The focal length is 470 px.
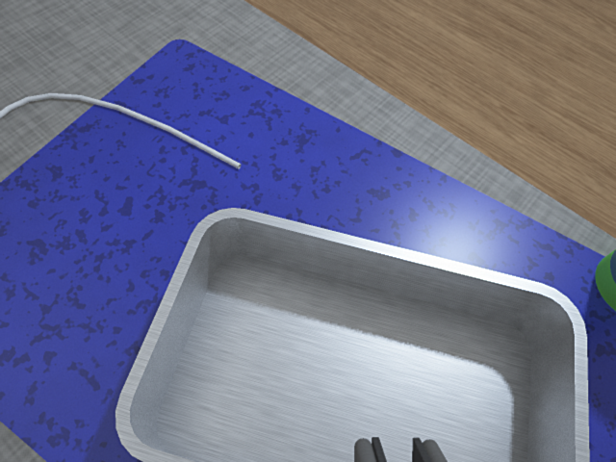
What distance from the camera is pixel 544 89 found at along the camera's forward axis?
1291 millimetres

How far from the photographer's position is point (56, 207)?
29.0 centimetres

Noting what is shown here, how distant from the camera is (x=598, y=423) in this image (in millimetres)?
240

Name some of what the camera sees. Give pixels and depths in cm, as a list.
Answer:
- tray [350,354]: 25.0 cm

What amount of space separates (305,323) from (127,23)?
0.284 meters

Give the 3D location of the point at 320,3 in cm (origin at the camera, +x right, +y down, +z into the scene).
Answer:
(4.0, -69.9, 143.4)

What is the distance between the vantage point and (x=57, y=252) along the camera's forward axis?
0.904ft

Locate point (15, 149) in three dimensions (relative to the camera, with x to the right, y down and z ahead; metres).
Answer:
(-0.194, -0.054, 0.310)

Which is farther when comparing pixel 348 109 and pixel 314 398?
pixel 348 109

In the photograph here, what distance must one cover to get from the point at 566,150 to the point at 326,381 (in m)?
1.182

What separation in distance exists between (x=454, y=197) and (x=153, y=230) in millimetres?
192

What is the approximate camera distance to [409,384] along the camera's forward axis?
24.3cm

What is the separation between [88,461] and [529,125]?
1275 millimetres

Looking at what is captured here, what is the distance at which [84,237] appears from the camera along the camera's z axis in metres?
0.281

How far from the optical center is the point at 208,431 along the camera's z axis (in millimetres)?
229

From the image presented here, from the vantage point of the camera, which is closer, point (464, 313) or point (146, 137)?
point (464, 313)

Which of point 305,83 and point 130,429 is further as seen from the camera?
point 305,83

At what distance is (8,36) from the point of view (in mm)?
361
